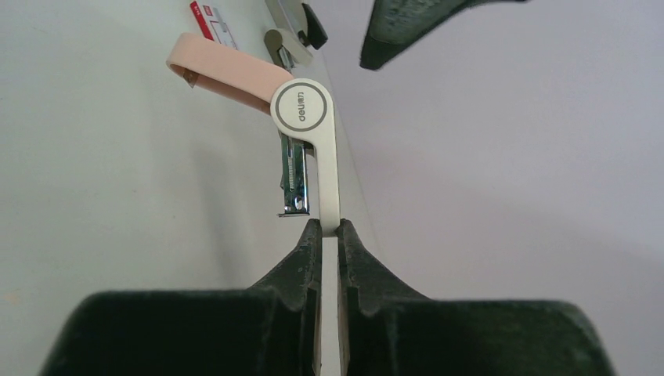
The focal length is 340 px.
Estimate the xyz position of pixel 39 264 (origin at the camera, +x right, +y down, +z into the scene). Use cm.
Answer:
(-14.2, 3.6, 16.0)

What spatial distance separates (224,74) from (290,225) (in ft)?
0.821

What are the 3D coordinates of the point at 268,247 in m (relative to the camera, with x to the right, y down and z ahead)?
(-0.064, 0.058, 0.328)

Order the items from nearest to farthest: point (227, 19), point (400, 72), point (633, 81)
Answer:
point (227, 19) < point (633, 81) < point (400, 72)

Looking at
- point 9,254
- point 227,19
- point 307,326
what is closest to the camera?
point 307,326

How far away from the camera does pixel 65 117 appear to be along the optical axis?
191mm

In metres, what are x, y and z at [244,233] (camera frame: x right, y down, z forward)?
(-0.081, 0.041, 0.303)

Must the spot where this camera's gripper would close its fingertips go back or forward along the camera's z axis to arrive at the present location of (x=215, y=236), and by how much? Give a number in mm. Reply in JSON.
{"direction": "forward", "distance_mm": 119}

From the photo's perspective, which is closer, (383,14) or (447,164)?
(383,14)

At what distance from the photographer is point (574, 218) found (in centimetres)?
51.3

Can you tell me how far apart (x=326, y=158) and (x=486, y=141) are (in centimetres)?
50.2

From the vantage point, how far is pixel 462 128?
579 mm

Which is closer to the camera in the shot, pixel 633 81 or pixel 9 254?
pixel 9 254

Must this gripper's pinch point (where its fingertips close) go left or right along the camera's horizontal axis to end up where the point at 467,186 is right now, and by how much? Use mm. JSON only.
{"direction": "right", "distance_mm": 229}

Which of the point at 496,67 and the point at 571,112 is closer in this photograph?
the point at 571,112

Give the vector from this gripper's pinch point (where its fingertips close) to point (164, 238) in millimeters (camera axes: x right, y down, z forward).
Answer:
(-113, 17, 77)

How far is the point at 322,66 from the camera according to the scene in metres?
0.659

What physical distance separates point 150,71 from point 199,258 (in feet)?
0.489

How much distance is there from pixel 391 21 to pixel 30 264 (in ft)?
0.636

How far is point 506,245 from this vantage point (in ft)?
1.805

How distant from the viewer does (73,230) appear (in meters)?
0.177

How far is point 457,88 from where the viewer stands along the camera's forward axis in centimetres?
58.2

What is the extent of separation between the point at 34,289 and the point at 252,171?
205 mm

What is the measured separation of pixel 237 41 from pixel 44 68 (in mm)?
233

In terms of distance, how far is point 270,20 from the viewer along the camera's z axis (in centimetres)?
50.1

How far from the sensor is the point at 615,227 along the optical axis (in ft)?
1.616

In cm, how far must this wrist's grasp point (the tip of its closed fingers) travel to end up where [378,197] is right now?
49.4
